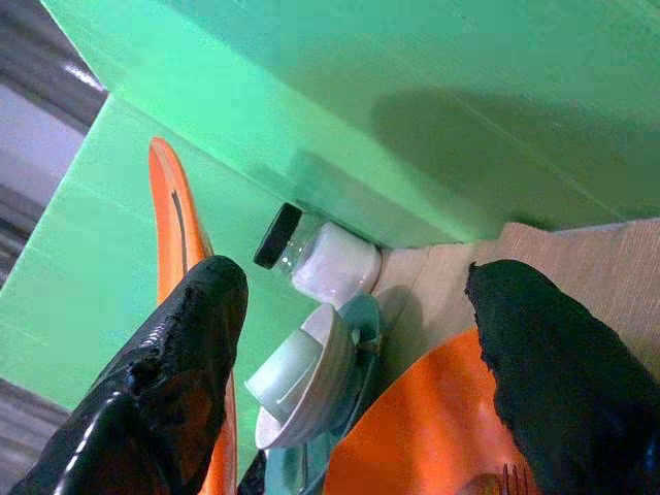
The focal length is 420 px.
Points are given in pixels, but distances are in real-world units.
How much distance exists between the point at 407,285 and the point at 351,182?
0.470 feet

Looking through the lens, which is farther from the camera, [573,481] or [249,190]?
[249,190]

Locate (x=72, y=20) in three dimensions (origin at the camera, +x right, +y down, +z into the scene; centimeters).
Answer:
(-24.0, -20.9, 38.7)

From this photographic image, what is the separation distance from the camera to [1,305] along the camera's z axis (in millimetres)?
643

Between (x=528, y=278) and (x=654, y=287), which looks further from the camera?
(x=654, y=287)

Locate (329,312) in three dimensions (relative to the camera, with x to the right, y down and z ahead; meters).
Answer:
(0.000, 0.073, 0.437)

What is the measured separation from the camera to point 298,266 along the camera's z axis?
56.9 cm

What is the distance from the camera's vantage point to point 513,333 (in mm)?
80

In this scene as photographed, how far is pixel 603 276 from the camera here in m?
0.234

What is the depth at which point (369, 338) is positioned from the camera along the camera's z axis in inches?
16.51

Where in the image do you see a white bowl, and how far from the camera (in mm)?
(328, 390), 377 mm

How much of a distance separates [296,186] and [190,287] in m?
0.444

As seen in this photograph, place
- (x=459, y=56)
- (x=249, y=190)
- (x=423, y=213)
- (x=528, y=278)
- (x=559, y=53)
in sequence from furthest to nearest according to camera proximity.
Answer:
(x=249, y=190), (x=423, y=213), (x=459, y=56), (x=559, y=53), (x=528, y=278)

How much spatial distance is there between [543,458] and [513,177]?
0.198m

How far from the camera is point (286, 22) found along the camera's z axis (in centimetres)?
20.8

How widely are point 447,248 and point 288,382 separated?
20.4 cm

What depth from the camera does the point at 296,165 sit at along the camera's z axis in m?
0.435

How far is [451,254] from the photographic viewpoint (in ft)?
1.324
